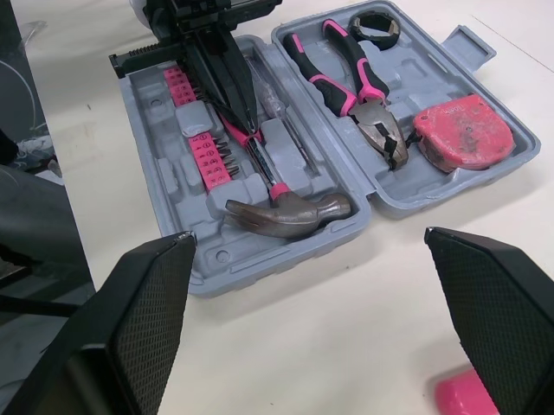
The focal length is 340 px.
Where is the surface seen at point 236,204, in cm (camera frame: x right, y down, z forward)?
(-2.3, -0.3, 18.7)

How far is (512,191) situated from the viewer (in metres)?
0.224

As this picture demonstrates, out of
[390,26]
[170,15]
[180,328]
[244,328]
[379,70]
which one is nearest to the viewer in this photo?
[180,328]

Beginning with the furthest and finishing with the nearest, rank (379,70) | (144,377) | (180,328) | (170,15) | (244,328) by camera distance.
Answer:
(379,70) → (170,15) → (244,328) → (180,328) → (144,377)

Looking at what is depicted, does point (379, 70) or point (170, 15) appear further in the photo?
point (379, 70)

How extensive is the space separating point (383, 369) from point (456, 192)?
11.1 centimetres

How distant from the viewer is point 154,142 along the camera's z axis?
0.241 metres

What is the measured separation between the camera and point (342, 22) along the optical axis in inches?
11.67

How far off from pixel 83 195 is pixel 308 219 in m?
0.158

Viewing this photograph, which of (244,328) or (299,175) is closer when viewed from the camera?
(244,328)

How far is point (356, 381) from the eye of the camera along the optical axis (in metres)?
0.171

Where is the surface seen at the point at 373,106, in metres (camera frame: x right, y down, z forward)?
(0.068, -0.073, 0.240)

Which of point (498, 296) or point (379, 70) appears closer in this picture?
point (498, 296)

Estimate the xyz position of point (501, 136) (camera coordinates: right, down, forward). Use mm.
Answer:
(145, -48, 218)

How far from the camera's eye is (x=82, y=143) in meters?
0.258

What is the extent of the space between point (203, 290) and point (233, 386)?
49 mm

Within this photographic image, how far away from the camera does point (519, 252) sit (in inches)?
2.82

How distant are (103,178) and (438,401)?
24.6 cm

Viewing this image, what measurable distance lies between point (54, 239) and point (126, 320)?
37.3 centimetres

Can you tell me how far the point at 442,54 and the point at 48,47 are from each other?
0.355 meters

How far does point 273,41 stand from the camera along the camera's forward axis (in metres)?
0.283

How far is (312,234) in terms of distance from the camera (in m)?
0.198

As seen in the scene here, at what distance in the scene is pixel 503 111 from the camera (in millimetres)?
233
